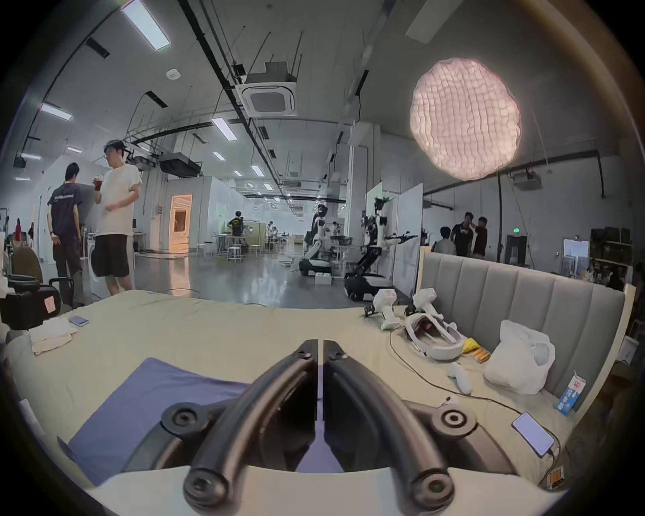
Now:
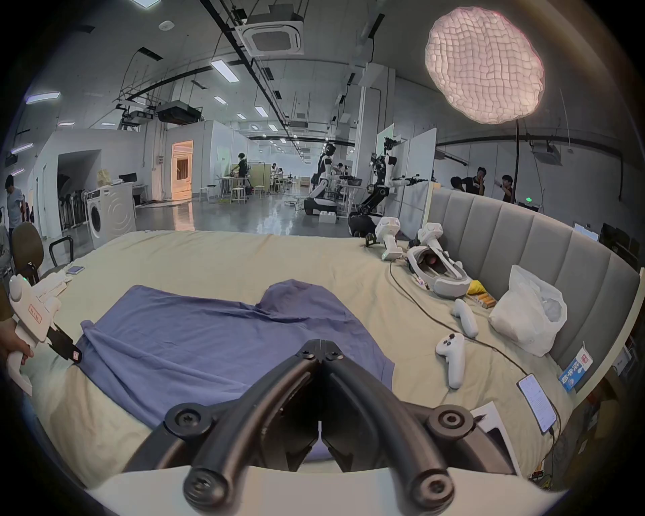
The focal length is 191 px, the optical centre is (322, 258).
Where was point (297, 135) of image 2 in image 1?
[290, 194]
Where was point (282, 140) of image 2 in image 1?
[276, 198]
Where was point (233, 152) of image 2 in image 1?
[230, 209]
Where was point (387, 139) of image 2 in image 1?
[377, 200]
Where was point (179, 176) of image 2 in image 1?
[177, 228]
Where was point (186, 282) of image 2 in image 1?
[202, 360]
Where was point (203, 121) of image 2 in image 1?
[202, 176]
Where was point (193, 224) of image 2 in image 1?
[189, 280]
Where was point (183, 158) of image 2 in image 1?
[181, 210]
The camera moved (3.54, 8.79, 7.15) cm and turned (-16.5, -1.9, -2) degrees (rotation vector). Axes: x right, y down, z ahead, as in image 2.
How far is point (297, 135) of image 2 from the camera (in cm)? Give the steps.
Match in image 1: (290, 194)
Lens distortion: too large to triangulate
Depth by eye ≈ 608.3 cm
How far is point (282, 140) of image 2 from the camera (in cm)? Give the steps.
Match in image 1: (276, 198)
Lens distortion: too large to triangulate
Depth by eye ≈ 585.1 cm
